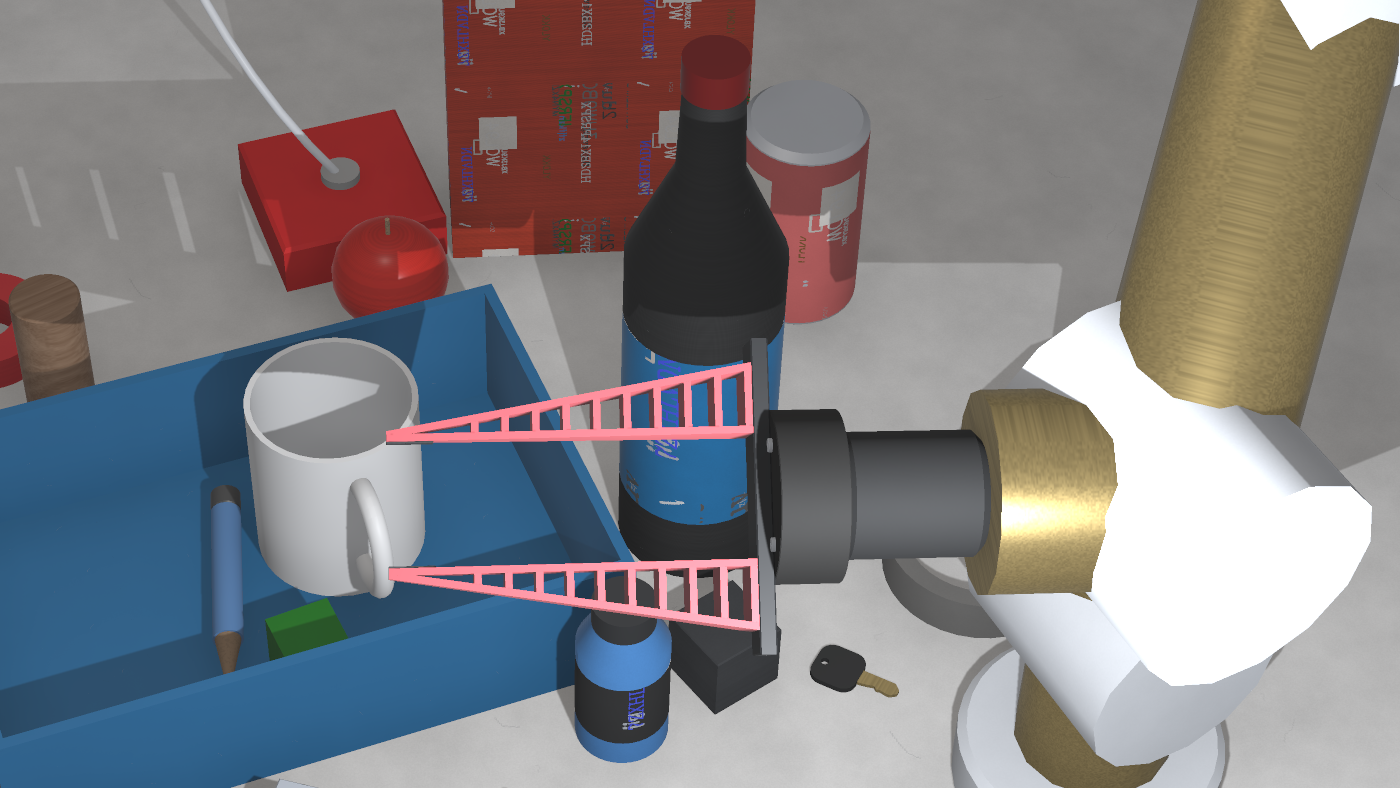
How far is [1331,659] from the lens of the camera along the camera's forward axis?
1.44 m

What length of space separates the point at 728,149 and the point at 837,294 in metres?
0.30

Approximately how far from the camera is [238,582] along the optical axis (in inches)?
56.29

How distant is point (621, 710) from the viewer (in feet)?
4.44

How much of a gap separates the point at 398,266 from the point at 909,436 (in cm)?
57.1

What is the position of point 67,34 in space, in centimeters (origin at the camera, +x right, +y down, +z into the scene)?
(-37.1, -21.1, 173.4)

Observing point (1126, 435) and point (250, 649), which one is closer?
point (1126, 435)

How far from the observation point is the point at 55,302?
145.9cm

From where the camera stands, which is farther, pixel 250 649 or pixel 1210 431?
pixel 250 649

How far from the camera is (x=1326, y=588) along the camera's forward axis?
103.2cm

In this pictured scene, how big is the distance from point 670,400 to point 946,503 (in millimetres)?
382

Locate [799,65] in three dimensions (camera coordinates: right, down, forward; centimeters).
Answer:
(5.8, -19.3, 173.7)

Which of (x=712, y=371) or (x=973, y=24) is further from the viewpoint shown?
(x=973, y=24)

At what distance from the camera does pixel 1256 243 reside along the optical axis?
1002 millimetres

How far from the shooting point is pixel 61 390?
58.49 inches

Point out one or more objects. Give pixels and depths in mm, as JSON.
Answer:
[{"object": "cylinder", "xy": [50, 336], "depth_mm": 1458}, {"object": "block", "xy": [720, 656], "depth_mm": 1379}]

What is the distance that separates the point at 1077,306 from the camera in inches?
63.15

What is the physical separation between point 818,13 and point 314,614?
563 mm
